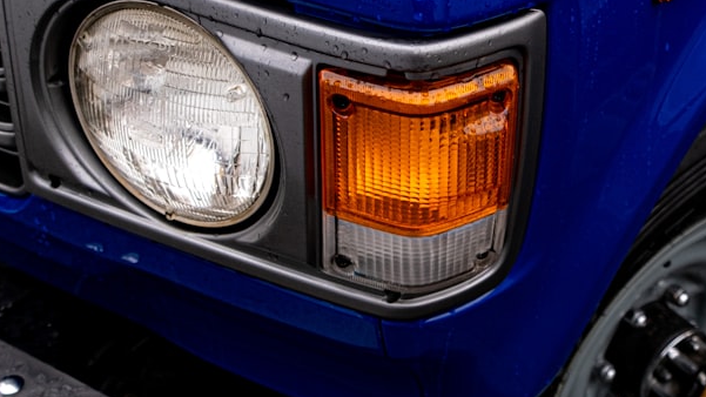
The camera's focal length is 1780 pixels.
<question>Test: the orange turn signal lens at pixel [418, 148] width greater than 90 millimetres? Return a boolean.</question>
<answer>true</answer>
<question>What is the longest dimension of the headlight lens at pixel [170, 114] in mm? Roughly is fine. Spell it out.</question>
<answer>one hundred seventy-four millimetres</answer>
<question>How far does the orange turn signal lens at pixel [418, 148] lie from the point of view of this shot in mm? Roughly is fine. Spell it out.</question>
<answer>one thousand one hundred sixty-one millimetres</answer>
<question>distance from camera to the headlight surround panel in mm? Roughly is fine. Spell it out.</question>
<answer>one thousand one hundred fifty-seven millimetres</answer>
